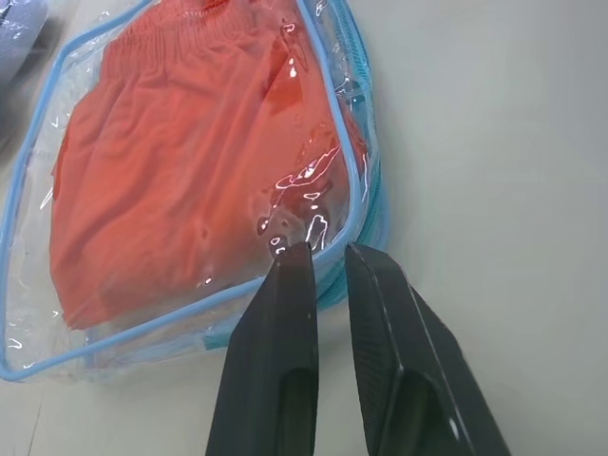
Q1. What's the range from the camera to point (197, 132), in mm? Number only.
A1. 163

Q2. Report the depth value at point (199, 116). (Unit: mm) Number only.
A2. 164

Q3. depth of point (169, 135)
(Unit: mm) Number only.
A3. 169

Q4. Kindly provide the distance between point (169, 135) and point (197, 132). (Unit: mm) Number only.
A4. 16

